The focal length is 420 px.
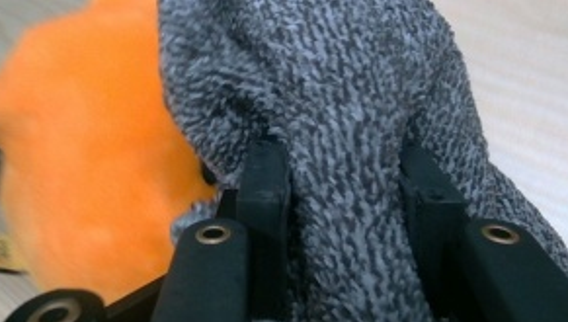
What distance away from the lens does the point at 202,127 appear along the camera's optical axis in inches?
3.47

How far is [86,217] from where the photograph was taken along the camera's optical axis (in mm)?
105

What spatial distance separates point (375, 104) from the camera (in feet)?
0.26

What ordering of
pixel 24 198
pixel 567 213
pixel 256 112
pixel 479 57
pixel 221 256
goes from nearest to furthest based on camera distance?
pixel 221 256 < pixel 256 112 < pixel 24 198 < pixel 567 213 < pixel 479 57

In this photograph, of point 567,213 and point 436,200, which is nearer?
point 436,200

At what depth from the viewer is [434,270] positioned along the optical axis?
75 mm

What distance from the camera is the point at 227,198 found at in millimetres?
85

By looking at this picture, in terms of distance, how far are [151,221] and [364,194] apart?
0.06 metres

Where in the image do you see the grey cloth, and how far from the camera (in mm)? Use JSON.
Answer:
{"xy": [340, 88], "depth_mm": 81}

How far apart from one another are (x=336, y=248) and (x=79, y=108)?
82mm

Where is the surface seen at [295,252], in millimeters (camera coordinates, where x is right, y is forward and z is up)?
(2, 79, -17)

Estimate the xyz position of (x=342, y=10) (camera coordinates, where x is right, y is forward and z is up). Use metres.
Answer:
(0.012, 0.087, 0.032)

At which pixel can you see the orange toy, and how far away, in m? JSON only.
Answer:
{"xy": [84, 159], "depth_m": 0.110}

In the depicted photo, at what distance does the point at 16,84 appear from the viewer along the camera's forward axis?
121 mm

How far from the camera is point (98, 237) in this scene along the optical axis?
0.10 metres

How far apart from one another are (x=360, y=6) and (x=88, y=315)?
0.07 m

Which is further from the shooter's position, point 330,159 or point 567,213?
point 567,213

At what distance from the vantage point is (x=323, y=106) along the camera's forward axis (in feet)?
0.26

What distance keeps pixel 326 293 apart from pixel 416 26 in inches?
2.31
